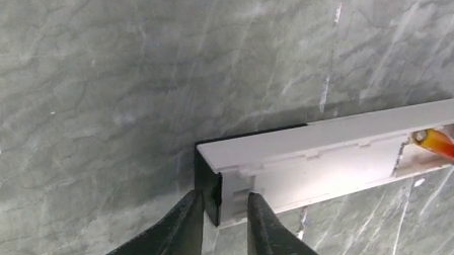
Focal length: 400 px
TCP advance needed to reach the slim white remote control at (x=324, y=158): 18 mm
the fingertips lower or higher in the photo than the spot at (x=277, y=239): Higher
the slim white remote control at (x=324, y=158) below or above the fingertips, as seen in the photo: Above
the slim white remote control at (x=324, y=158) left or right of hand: Right
